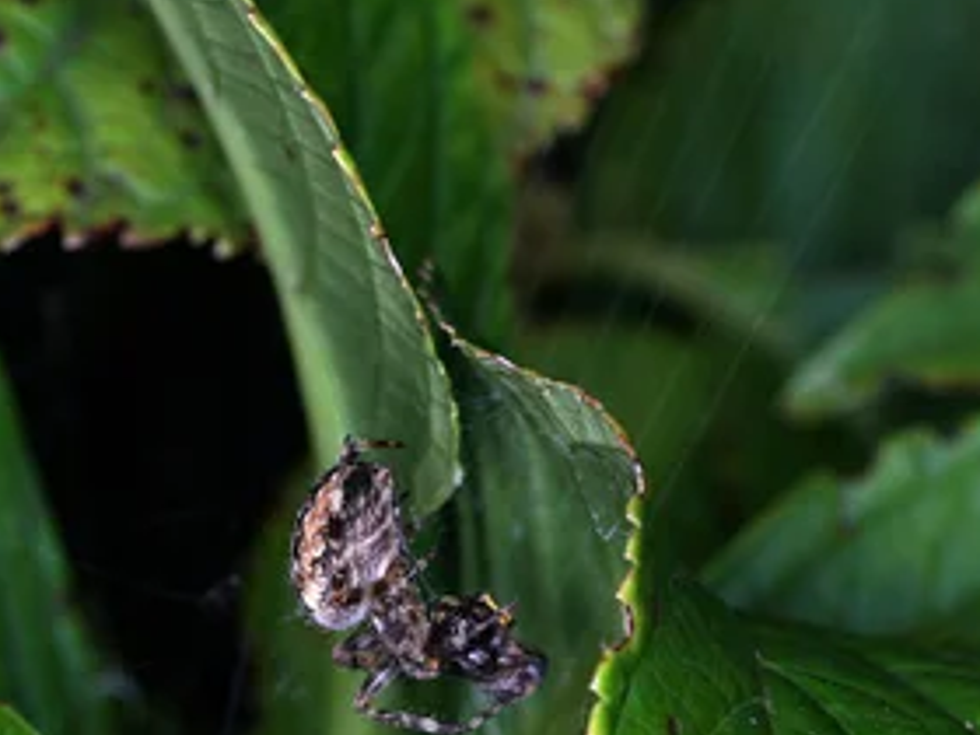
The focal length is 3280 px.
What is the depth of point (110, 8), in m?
0.227
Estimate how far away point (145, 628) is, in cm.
27.4
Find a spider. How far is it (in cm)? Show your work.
Location: (390, 600)
Edge pixels: (313, 488), (491, 715)
Span in pixels = sqrt((491 - 313)^2 + (715 - 488)^2) = 288 px
True span: about 1.9 cm
Distance = focal length * true span / span in pixels = 3280 * 1.9 / 288 = 21.6 cm
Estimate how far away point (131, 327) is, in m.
0.294
